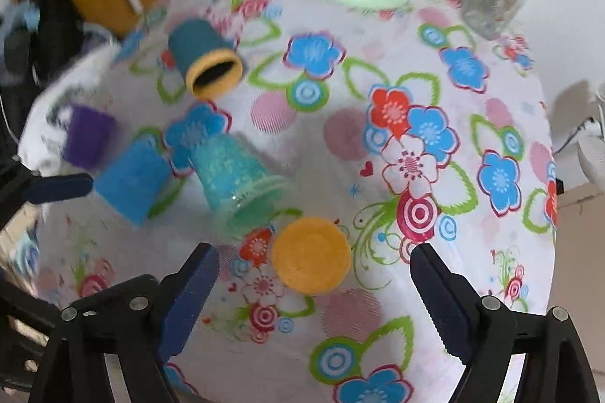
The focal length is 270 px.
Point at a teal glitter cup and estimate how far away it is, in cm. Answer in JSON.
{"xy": [241, 191], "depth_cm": 19.8}
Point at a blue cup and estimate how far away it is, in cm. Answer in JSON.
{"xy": [130, 185], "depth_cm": 21.2}
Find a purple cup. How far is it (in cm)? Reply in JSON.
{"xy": [91, 129], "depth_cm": 23.4}
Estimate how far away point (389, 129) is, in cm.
29.4
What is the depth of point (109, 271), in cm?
23.4
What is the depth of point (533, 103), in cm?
32.5
